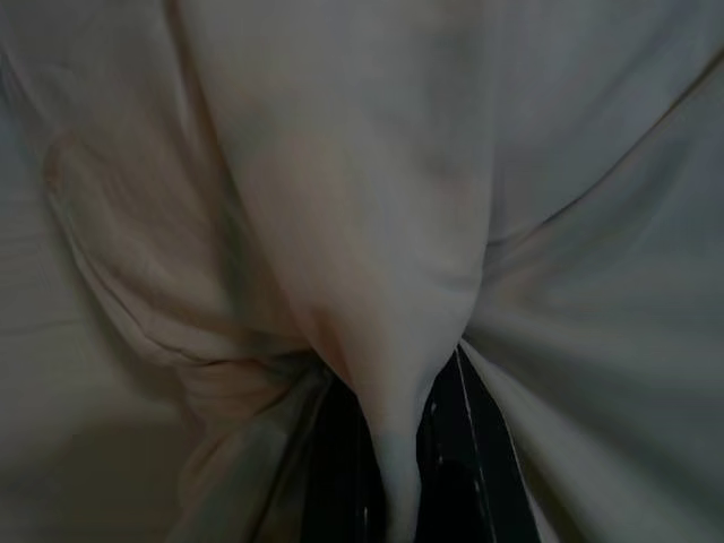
Question: Let me know the depth of the cloth near <385, 372>. (in cm)
Answer: Approximately 6.5 cm

Question: Which of the spot at pixel <403, 213> or the spot at pixel <499, 247> is the shorter distance from the camera?
Answer: The spot at pixel <403, 213>

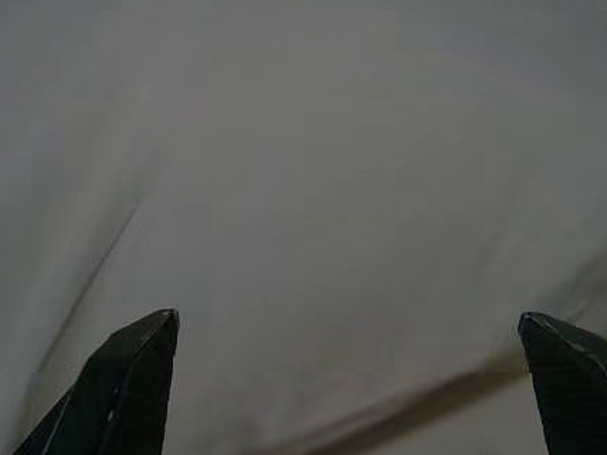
Question: Let me know the depth of the pillow near <318, 203>. (in cm)
Answer: Approximately 22.0 cm

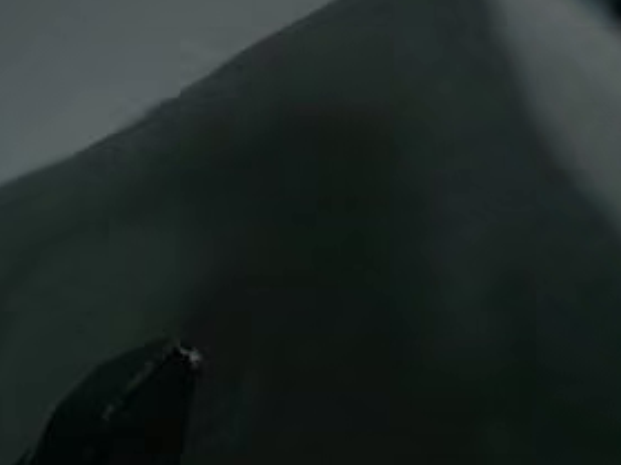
Question: Let me know the depth of the spot at pixel <50, 439>. (in cm)
Answer: Approximately 8.7 cm

